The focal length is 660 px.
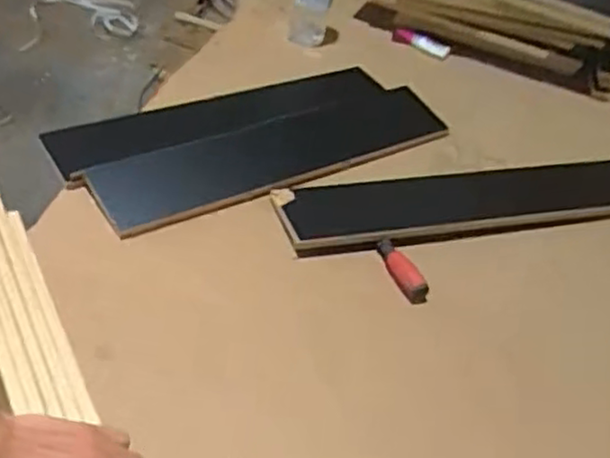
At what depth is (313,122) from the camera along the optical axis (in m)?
1.070

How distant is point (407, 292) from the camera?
0.850 m

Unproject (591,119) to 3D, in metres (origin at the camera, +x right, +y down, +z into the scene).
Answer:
(0.497, -0.187, 1.307)

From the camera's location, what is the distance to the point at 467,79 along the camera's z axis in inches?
52.25

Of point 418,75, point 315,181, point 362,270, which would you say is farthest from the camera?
point 418,75

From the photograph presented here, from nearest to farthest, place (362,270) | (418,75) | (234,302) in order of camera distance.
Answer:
(234,302) < (362,270) < (418,75)

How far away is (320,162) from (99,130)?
0.334 m

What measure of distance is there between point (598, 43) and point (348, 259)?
0.730 meters

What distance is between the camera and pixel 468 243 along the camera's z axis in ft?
3.146

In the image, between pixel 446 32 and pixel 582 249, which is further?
pixel 446 32

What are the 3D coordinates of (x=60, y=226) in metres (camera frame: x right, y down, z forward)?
(-0.317, -0.005, 0.826)

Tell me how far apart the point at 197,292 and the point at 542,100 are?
83.6 cm

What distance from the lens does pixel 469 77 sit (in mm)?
1331

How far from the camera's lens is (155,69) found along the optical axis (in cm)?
262.3

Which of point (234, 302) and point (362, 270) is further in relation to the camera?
point (362, 270)

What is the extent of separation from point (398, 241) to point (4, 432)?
1.982 ft

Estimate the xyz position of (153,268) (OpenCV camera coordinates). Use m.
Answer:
(-0.188, 0.049, 0.800)

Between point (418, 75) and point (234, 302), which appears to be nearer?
point (234, 302)

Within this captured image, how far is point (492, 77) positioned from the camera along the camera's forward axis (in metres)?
1.339

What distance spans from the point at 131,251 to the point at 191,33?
7.274 ft

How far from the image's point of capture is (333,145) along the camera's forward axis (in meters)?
1.049

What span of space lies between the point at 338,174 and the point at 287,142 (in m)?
0.096

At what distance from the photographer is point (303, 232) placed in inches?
34.57
